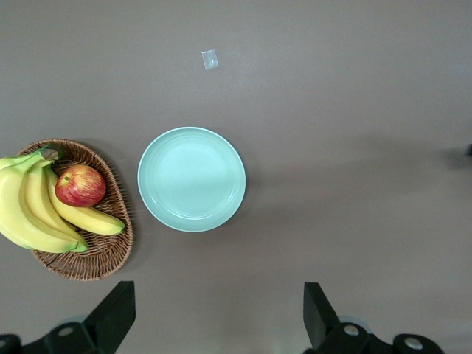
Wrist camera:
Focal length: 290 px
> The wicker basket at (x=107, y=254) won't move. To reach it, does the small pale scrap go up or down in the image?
down
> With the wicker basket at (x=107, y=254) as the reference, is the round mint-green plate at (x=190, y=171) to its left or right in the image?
right
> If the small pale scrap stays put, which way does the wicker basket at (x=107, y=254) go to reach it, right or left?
right
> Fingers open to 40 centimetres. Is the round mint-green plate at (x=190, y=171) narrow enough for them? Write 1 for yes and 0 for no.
1
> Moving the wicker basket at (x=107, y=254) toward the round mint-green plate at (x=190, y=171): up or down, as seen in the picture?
up
